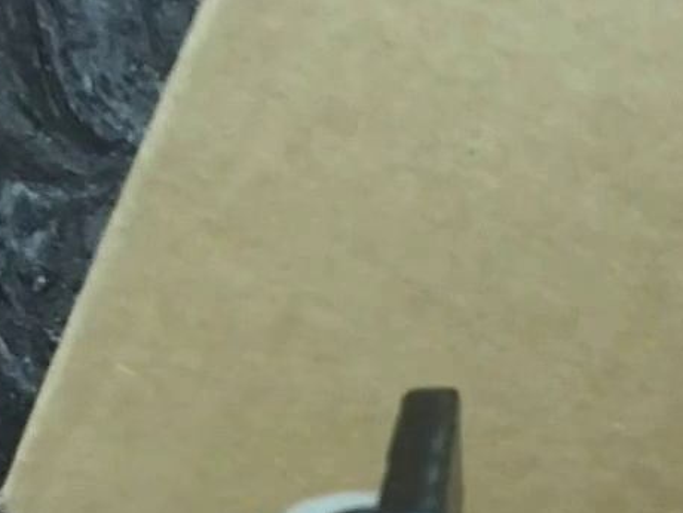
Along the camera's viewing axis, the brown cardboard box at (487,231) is 174 millimeters out.
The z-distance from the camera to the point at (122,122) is 273 millimeters.
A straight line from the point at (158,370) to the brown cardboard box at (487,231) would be 63 millimeters long.
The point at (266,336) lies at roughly 188 millimeters from the camera.
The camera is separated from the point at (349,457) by 189 millimeters.
